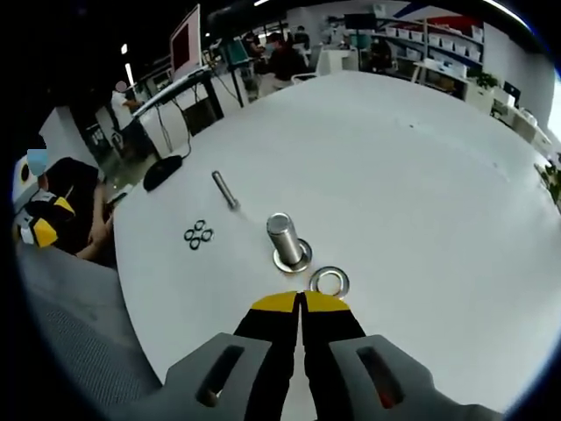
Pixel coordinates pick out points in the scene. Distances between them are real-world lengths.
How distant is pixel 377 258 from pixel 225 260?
15.9cm

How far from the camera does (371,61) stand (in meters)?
2.826

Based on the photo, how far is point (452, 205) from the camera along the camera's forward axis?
0.590ft

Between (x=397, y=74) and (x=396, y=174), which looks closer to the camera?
(x=396, y=174)

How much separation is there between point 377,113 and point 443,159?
19.9 cm

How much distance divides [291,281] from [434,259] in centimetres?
14.9

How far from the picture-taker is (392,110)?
1.226 feet

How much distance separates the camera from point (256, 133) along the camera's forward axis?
14.51 inches

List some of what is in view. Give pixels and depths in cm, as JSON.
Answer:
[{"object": "upright threaded stud", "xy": [283, 235], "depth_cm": 12.4}, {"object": "white counter", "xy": [421, 174], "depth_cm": 22.2}, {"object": "washer", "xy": [330, 281], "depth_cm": 15.8}]

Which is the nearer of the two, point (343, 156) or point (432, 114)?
point (343, 156)

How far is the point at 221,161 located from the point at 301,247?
243 mm

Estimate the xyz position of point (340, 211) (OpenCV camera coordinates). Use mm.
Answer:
(52, 2, 206)

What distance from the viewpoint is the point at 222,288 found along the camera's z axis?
169mm

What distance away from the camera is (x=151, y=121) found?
4.082 feet

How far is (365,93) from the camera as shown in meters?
0.475

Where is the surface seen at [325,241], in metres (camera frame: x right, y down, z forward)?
(0.032, 0.033, 0.186)

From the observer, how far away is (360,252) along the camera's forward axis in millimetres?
171

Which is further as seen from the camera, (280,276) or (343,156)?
(343,156)
